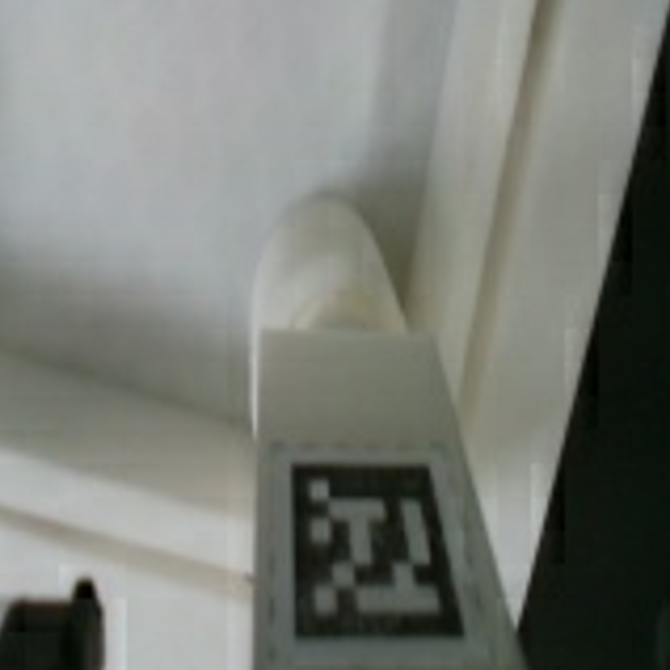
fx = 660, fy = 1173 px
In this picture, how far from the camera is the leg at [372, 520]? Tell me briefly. 8.7 cm.
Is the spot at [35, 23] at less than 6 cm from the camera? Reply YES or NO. NO.
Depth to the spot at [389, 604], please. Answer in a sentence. Its depth is about 7.9 cm.
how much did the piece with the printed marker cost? can't tell from the photo
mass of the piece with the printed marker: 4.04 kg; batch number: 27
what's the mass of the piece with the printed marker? its mass is given as 4.04 kg.
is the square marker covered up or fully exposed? it's fully exposed, with nothing covering its pattern.
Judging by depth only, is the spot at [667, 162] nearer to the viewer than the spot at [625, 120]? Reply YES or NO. NO.
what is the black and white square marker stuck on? a pale, flat-faced post
